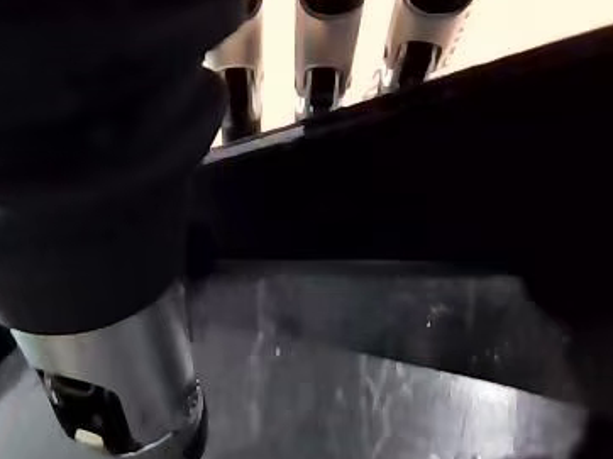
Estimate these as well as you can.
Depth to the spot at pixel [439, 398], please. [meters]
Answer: Its depth is about 0.098 m.
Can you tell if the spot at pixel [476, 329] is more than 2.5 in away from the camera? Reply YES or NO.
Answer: YES.
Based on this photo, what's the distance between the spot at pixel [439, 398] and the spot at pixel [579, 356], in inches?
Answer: Straight line: 0.9 in.
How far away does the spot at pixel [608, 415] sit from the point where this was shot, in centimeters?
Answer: Roughly 8.3 cm.
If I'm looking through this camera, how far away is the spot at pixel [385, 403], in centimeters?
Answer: 10.2 cm from the camera.
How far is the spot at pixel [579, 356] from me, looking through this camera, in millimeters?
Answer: Maybe 90 mm.
